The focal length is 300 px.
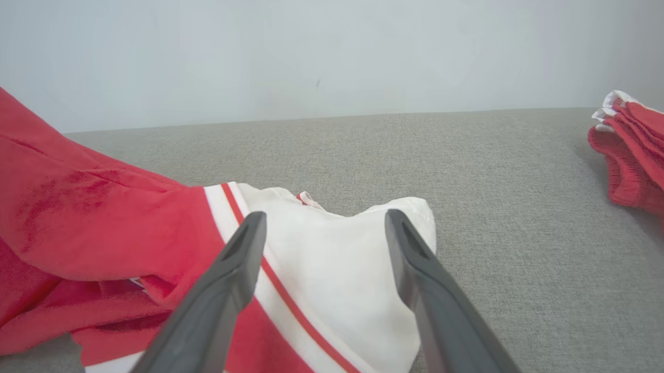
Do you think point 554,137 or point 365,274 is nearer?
point 365,274

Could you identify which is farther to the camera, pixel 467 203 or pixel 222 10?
pixel 222 10

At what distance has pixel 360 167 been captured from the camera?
0.287m

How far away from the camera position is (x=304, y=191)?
262 mm

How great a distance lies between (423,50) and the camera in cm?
49.7

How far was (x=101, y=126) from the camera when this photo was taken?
654mm

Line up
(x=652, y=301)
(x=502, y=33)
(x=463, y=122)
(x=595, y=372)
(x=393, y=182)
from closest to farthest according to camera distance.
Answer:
(x=595, y=372) → (x=652, y=301) → (x=393, y=182) → (x=463, y=122) → (x=502, y=33)

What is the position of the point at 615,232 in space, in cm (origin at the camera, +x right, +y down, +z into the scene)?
(19.7, 3.1, 19.6)

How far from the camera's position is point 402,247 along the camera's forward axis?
91 mm

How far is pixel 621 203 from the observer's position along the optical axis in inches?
8.23

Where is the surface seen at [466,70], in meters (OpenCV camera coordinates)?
(0.222, -0.191, 0.503)

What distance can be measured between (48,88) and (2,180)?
64.1 centimetres

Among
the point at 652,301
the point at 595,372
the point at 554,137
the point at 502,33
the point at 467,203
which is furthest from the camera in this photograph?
the point at 502,33

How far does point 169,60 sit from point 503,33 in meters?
0.569

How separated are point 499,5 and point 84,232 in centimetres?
56.3

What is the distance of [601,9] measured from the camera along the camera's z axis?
430 millimetres

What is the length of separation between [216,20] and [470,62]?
424 mm

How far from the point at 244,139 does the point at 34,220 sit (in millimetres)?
230

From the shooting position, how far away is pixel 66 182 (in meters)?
0.178

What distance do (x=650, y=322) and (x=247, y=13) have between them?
0.593 m

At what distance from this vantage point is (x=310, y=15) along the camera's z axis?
49.5 centimetres

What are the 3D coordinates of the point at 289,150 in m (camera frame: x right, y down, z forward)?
(-0.046, -0.039, 0.331)
